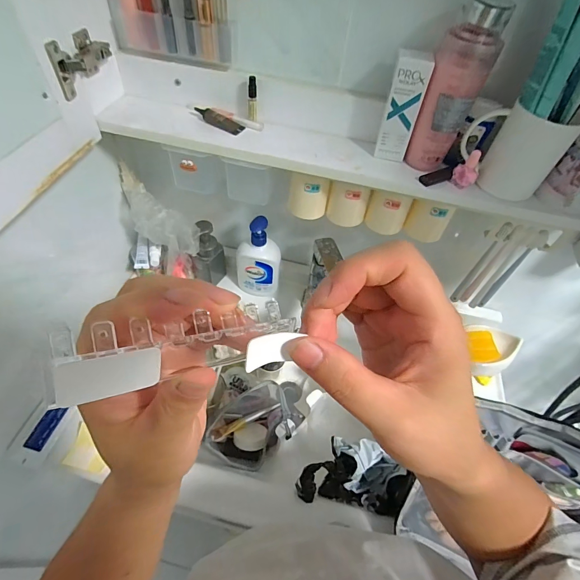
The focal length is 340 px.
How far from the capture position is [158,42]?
470 mm

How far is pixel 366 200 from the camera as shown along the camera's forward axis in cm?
54.6

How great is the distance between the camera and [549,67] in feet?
1.18

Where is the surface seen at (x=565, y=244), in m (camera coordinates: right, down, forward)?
(0.480, -0.079, 0.595)

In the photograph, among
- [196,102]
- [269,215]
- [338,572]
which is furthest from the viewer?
[269,215]

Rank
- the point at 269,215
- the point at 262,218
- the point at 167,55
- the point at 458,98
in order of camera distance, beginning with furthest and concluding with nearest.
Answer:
the point at 269,215, the point at 262,218, the point at 167,55, the point at 458,98

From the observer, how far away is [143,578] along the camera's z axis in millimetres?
236

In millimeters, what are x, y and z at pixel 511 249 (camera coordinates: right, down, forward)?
(340, -62, 522)

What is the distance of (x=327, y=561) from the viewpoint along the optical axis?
0.884 ft

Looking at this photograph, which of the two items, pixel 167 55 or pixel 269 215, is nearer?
pixel 167 55

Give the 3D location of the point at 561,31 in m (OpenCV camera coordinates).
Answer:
(0.269, -0.256, 0.338)

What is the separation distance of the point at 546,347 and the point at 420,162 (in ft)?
2.21

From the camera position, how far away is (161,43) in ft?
1.54

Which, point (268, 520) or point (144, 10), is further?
point (268, 520)

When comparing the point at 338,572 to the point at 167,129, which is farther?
the point at 167,129

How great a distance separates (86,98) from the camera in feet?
1.51

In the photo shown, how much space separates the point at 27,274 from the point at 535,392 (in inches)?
46.85

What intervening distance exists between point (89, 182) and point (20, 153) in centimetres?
20.3

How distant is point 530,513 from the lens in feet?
0.78

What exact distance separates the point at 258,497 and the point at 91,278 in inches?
18.95

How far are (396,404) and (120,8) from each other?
593 mm

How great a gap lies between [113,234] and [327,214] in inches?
16.14

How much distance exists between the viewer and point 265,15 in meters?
0.44
